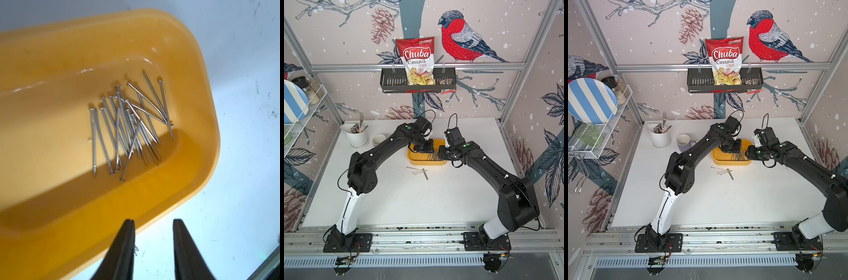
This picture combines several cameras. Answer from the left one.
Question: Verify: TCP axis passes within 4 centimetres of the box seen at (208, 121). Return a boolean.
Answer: false

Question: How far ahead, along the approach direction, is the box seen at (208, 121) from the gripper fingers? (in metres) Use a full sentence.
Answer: The gripper's remaining advance to be level with the box seen at (208, 121) is 0.093 metres.

